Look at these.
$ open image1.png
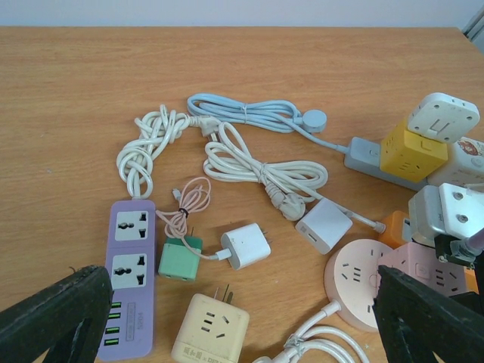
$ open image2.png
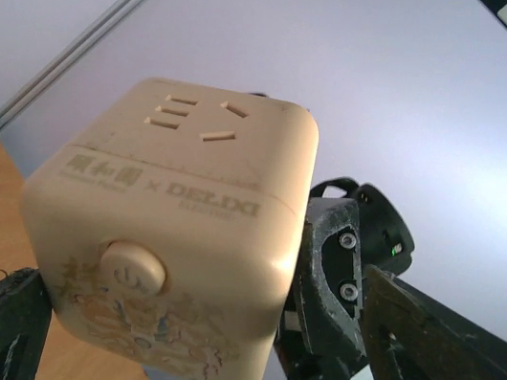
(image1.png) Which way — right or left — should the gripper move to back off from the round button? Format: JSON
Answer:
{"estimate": "left"}
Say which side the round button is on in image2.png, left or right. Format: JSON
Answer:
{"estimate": "left"}
